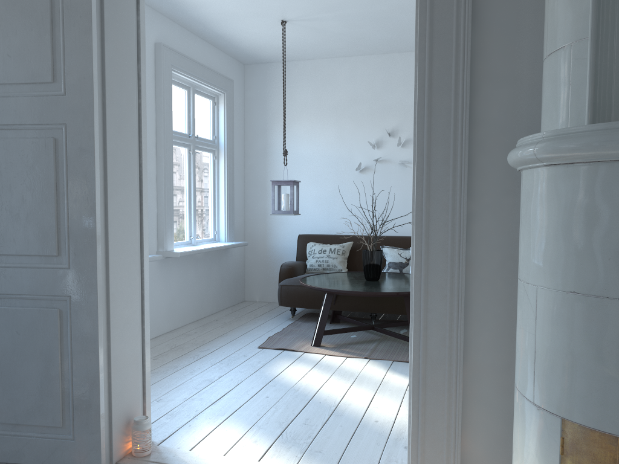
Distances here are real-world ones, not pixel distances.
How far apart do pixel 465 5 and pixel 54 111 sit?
5.40 ft

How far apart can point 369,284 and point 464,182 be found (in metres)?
2.75

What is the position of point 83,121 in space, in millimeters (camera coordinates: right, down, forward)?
(-925, -492, 2197)

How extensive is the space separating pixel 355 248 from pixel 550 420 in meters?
4.44

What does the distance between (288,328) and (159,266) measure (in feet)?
4.24

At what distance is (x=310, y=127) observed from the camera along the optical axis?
613 cm

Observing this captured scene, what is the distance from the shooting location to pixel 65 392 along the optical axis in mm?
2297

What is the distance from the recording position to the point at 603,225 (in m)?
1.23

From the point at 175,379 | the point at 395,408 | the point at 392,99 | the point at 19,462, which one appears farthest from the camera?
the point at 392,99

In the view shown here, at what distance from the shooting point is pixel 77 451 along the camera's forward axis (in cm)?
230

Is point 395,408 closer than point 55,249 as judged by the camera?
No

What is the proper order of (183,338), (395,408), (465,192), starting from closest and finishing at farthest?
(465,192) < (395,408) < (183,338)

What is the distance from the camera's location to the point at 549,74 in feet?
4.78

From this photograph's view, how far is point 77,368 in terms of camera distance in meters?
2.27

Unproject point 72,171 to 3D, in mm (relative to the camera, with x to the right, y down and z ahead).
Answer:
(-982, -290, 2218)

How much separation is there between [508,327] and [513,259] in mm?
238

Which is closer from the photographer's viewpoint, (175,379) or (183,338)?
(175,379)

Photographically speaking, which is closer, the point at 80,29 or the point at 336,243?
the point at 80,29

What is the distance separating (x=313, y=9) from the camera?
4530 mm

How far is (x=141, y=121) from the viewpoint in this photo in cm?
251

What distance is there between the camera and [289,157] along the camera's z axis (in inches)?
245

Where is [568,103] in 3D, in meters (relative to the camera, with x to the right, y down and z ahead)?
(0.66, -0.35, 1.37)

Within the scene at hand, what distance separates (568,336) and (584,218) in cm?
29
